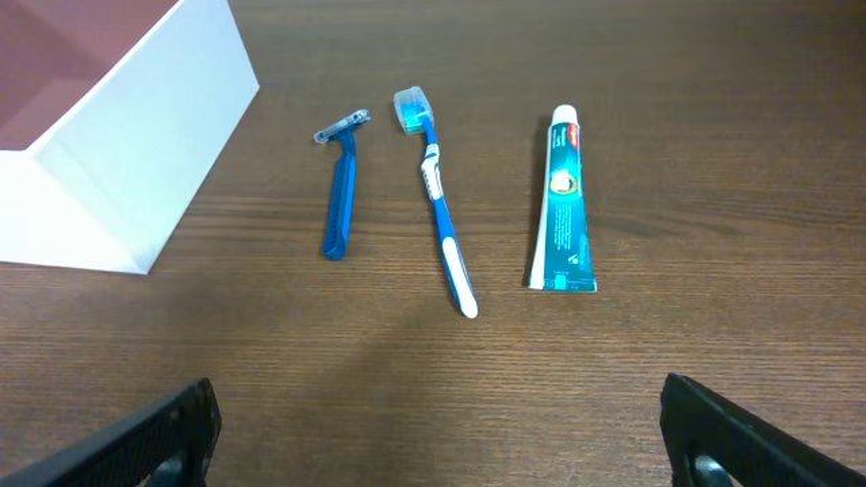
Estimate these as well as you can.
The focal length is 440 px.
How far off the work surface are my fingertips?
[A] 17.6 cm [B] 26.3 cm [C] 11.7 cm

C

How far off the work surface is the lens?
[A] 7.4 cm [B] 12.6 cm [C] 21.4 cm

C

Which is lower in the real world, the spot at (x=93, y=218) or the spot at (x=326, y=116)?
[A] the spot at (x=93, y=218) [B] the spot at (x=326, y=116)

B

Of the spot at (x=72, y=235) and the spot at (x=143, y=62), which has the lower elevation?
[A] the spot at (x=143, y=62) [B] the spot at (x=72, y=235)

B

